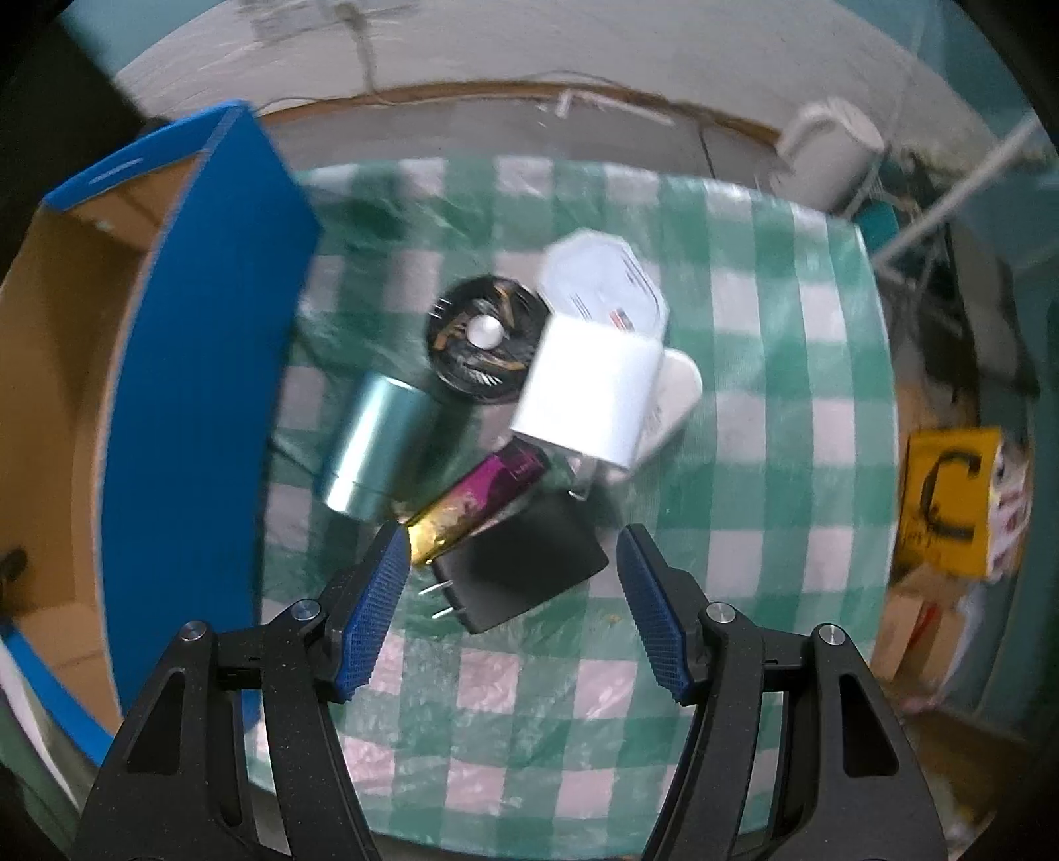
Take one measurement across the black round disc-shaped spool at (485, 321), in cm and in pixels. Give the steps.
Real size: about 5.7 cm
Endpoints: (460, 392), (502, 277)
Size in the image = sqrt((502 - 460)^2 + (392 - 277)^2) = 122 px
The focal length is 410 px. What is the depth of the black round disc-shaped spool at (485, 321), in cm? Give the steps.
Distance = focal length * real size / size in the image = 410 * 5.7 / 122 = 19.2 cm
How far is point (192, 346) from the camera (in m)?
0.120
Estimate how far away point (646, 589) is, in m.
0.089
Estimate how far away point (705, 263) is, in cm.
19.6
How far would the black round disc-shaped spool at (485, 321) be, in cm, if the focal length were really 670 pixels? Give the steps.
Distance = focal length * real size / size in the image = 670 * 5.7 / 122 = 31.3 cm
